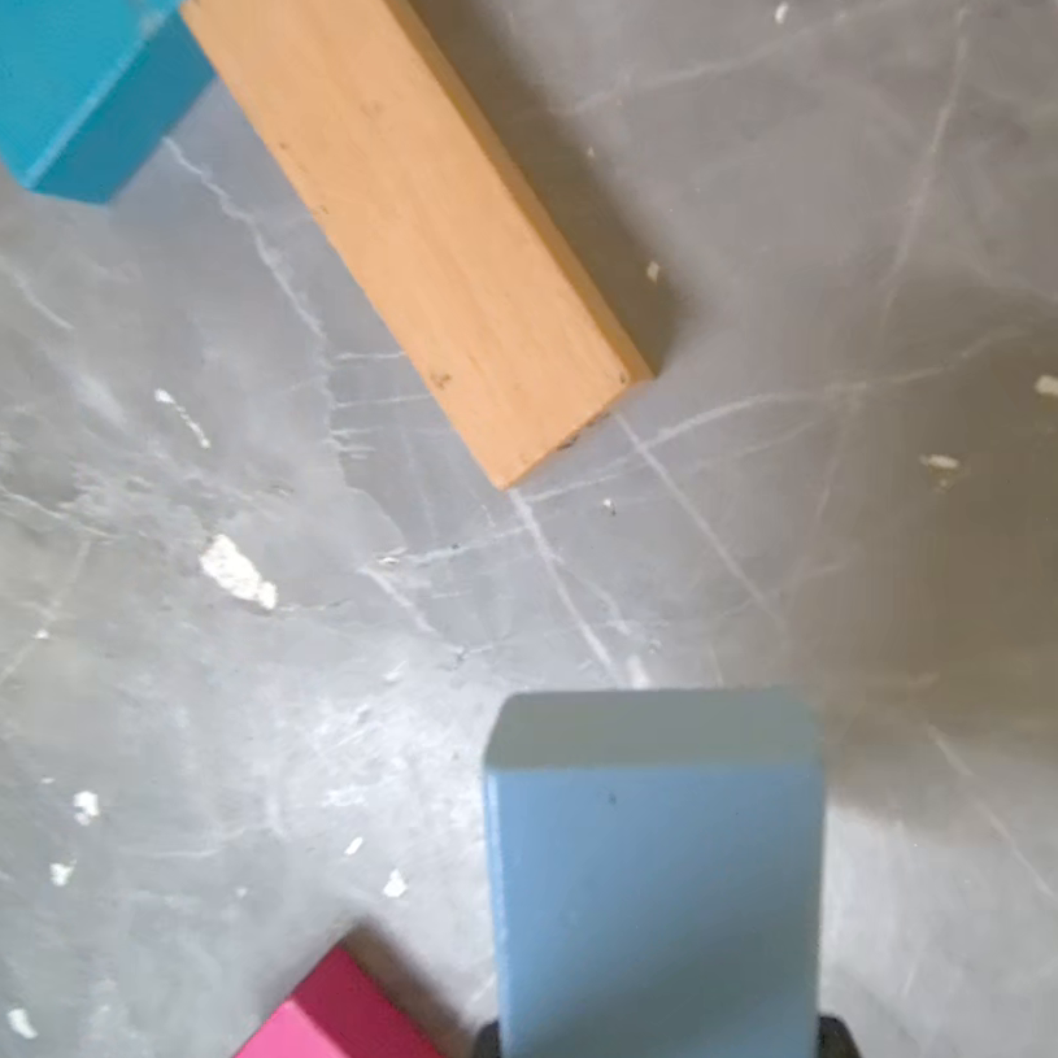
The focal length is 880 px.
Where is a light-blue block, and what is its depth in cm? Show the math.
Location: (656, 797)
Opposite edges: (501, 1019), (817, 1012)
Size in pixels = sqrt((817 - 501)**2 + (1019 - 1012)**2) = 316 px
Actual size ~ 2.9 cm
Depth = focal length * actual size / size in pixels = 880 * 2.9 / 316 = 8.1 cm
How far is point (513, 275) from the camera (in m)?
0.118
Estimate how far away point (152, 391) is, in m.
0.150
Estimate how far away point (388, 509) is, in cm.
14.4
